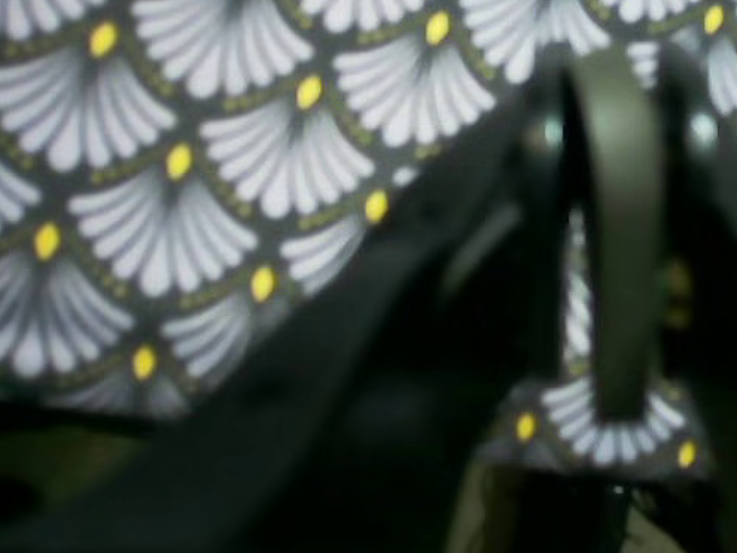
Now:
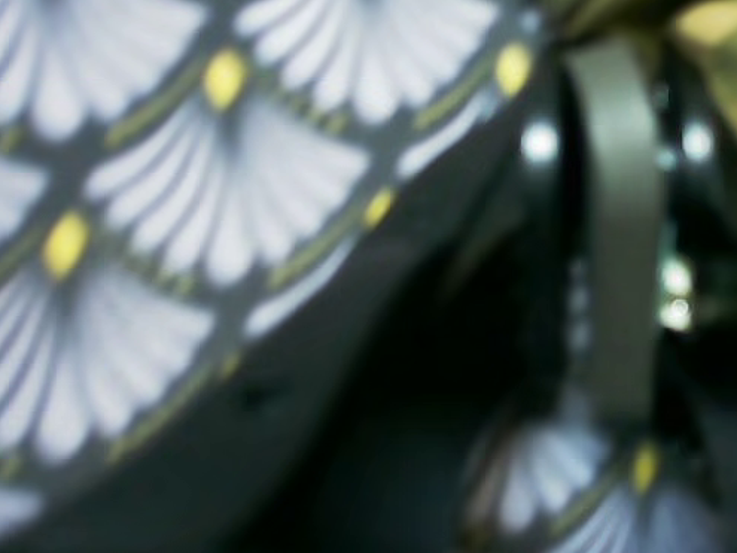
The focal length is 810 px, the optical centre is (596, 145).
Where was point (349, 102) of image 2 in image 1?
out of view
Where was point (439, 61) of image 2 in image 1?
out of view
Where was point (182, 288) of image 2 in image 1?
out of view
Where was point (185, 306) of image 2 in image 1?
out of view
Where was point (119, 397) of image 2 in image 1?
out of view
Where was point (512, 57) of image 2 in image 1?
out of view
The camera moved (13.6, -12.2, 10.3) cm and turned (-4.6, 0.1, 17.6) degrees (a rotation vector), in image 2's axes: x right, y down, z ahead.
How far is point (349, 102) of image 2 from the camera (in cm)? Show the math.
In image 1: out of view, so can't triangulate
Depth: about 13.4 cm
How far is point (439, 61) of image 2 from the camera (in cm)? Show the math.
In image 1: out of view, so can't triangulate
Depth: about 13.7 cm
